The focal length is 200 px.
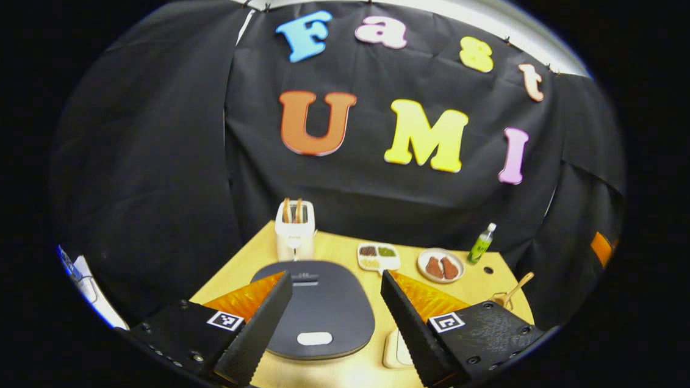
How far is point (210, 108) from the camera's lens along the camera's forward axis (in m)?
0.585

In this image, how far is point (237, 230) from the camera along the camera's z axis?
90.3 centimetres

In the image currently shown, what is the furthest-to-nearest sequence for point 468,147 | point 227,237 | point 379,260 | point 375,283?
point 227,237 → point 468,147 → point 379,260 → point 375,283

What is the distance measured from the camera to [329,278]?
326 mm

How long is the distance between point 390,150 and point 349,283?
0.587 m

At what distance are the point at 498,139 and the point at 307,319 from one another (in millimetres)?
945

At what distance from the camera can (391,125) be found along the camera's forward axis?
700mm

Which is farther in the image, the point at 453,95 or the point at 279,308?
the point at 453,95

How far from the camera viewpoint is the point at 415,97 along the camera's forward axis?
64.6 cm

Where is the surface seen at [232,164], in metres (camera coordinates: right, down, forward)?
(-0.524, -0.156, 0.792)

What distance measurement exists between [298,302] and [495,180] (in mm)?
869

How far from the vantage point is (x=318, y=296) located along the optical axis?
28.1cm

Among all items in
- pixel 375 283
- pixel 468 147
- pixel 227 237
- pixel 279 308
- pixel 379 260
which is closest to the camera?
pixel 279 308

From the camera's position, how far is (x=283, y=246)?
1.677ft

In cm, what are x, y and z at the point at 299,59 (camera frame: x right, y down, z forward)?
(-18.9, -64.0, 61.4)

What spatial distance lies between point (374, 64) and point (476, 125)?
0.508m

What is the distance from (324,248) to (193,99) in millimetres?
833

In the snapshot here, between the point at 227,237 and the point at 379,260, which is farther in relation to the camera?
the point at 227,237

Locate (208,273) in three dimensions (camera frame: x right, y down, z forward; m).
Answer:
(-0.700, 0.465, 0.735)

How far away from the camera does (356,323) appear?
9.08 inches

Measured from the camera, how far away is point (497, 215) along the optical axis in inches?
26.50

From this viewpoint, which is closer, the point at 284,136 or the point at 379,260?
the point at 379,260

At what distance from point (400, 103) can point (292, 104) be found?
17.02 inches
